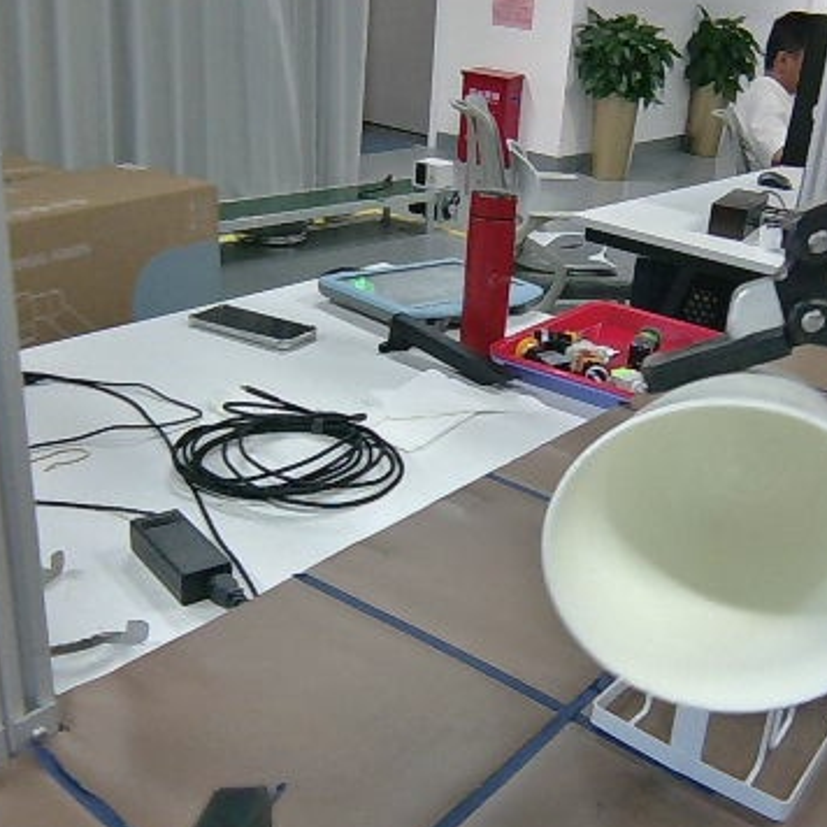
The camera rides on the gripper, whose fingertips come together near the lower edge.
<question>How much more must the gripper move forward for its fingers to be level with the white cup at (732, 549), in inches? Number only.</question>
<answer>5.9</answer>
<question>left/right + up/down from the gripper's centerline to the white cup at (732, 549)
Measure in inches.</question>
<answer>right by 1.8 and up by 0.1</answer>
